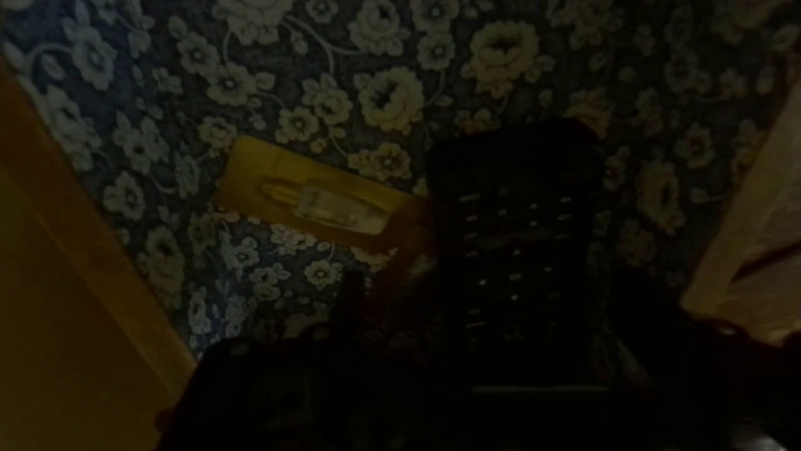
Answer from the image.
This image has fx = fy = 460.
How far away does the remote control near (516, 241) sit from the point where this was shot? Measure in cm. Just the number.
15.9
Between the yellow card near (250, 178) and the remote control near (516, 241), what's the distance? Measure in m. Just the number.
0.093
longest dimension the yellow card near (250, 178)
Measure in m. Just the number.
0.069
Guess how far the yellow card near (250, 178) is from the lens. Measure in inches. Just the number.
6.0
